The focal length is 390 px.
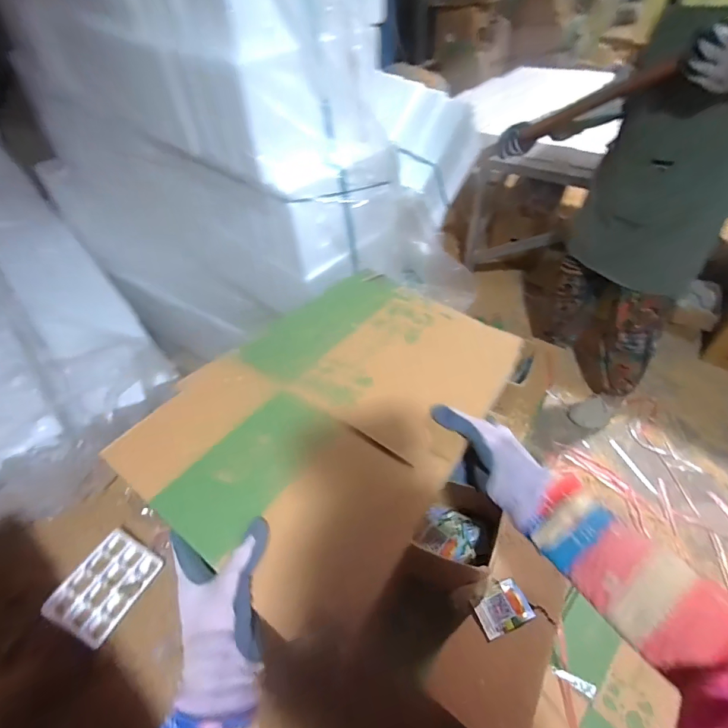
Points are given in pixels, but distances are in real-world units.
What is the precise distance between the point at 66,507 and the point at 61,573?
19.8cm

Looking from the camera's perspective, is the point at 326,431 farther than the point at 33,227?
No

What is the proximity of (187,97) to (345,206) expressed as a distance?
0.328m

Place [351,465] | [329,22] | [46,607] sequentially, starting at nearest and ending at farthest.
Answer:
[351,465]
[329,22]
[46,607]

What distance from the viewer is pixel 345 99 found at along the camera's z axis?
0.689 m

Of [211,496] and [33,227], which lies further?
[33,227]

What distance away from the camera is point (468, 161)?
3.472 feet

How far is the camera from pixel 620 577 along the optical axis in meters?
0.311

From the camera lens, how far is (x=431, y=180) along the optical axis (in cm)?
99.4

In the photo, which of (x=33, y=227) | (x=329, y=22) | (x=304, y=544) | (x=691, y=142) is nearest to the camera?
(x=304, y=544)

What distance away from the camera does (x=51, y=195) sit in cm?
173.6

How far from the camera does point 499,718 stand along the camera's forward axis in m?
0.545

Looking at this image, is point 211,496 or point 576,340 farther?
point 576,340

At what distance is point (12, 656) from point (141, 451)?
1.180 meters

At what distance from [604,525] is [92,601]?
4.350ft

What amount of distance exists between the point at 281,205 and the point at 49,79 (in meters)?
1.081

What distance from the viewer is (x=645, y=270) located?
128.2cm

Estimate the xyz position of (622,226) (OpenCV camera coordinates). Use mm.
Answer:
(816, -435, 1234)

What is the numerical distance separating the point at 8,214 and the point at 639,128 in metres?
2.240

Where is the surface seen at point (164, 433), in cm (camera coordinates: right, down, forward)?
(-22.6, 7.9, 44.3)

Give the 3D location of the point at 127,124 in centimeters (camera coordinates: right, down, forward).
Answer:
(-57.9, -58.7, 96.3)

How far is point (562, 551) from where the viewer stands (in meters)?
0.341

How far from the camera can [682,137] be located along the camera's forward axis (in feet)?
3.133
